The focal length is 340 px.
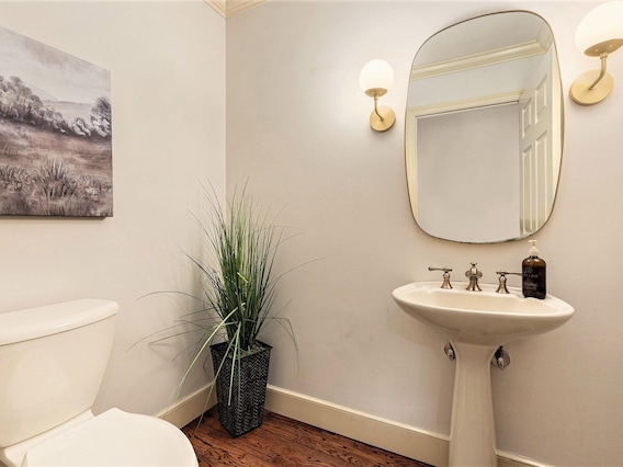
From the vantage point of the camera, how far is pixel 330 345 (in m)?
1.78

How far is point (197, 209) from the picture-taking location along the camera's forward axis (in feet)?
6.17

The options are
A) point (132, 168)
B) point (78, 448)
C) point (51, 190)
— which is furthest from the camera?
point (132, 168)

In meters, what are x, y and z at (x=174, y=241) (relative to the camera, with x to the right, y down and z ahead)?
(-0.70, 0.04, 1.74)

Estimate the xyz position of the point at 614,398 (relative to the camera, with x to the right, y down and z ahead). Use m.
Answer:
(1.10, 0.60, 1.25)

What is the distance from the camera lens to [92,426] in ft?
3.49

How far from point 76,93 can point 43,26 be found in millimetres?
227

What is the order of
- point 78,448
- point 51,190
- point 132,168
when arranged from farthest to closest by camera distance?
point 132,168 → point 51,190 → point 78,448

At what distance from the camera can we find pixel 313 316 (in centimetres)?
183

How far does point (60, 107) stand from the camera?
1.24 metres

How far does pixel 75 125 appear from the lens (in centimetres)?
128

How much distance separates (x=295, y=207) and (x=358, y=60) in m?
0.80

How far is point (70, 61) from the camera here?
50.1 inches

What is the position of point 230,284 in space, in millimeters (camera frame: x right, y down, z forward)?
(-397, 252, 1684)

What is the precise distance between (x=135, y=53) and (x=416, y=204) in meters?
1.44

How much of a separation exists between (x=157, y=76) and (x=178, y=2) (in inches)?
17.3

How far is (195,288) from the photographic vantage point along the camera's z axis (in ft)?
6.19

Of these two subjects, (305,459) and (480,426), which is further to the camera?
(305,459)

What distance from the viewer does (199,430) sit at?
176 cm

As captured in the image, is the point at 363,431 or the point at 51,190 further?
the point at 363,431

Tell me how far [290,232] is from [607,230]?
1348 millimetres

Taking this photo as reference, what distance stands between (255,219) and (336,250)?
1.79 feet

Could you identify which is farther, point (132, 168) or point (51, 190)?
point (132, 168)
